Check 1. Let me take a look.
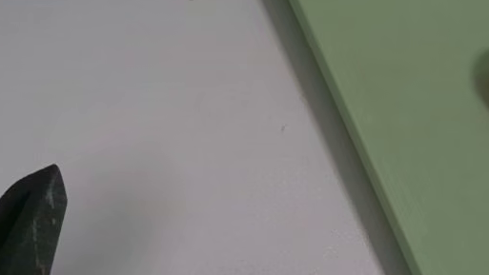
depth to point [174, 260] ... 22.4 centimetres
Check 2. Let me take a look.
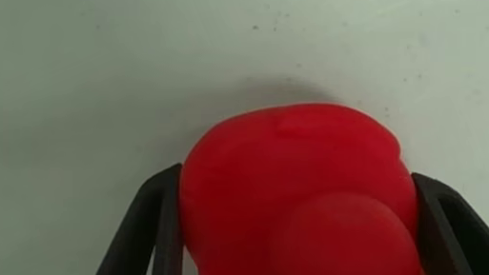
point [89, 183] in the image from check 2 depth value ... 13.0 centimetres
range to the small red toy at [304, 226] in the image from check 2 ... 10.6 centimetres
